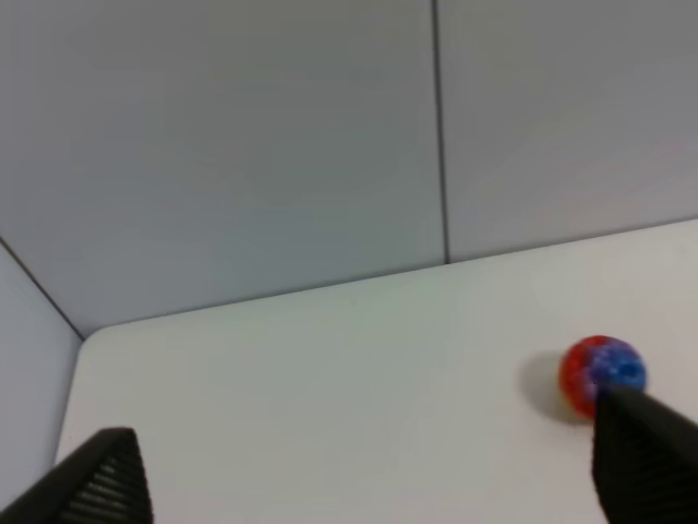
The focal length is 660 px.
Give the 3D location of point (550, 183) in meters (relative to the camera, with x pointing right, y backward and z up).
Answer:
(0.187, -0.616, 0.068)

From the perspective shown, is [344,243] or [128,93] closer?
[128,93]

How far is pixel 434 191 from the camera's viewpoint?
0.609 meters

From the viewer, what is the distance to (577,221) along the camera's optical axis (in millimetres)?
657

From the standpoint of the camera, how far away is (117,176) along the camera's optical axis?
22.02 inches

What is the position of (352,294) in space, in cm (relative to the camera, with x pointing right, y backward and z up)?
(0.6, -68.4, -3.8)

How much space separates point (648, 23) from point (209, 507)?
0.516 metres

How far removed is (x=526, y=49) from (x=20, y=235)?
18.10 inches

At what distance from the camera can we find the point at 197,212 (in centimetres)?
59.9

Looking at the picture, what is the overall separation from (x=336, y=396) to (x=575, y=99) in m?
0.329

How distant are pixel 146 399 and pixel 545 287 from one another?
40.0 centimetres

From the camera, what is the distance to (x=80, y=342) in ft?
2.362

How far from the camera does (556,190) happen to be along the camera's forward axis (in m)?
0.624

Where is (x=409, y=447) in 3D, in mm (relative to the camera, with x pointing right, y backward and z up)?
(53, -564, -161)

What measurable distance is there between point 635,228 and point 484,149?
0.690ft

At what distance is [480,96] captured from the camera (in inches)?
21.21

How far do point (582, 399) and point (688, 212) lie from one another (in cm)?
26.3

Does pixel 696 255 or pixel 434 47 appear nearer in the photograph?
pixel 434 47

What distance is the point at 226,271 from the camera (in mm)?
660

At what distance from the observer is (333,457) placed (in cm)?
56.7
